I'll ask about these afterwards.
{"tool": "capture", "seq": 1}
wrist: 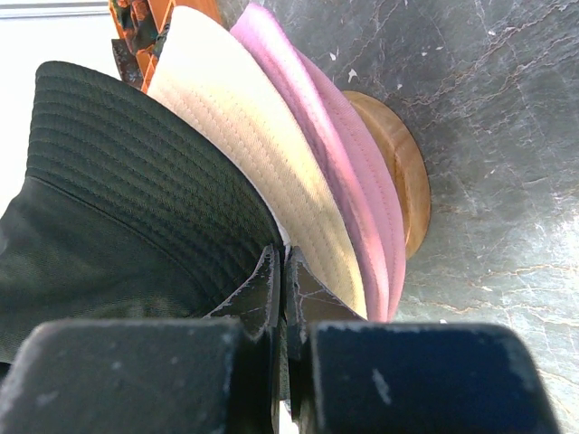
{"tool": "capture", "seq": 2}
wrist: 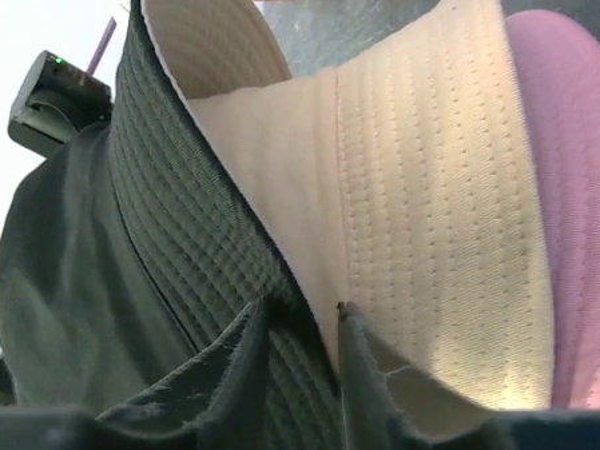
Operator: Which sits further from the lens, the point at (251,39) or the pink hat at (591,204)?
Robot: Probably the point at (251,39).
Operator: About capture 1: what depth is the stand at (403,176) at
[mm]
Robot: The stand at (403,176) sits about 218 mm away.
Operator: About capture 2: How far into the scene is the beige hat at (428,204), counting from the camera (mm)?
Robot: It's roughly 152 mm from the lens.
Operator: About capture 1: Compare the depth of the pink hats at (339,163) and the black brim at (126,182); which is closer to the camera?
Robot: The nearer one is the pink hats.
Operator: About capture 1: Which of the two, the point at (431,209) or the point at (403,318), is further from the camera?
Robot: The point at (403,318) is more distant.
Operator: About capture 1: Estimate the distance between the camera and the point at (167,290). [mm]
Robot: Looks like 157 mm.
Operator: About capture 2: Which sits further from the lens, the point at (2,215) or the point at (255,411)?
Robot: It's the point at (2,215).
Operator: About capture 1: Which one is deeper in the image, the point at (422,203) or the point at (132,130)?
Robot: The farther one is the point at (422,203).
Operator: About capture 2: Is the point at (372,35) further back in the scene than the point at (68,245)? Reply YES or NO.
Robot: YES
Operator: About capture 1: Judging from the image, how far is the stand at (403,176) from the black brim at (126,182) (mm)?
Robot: Just about 156 mm.
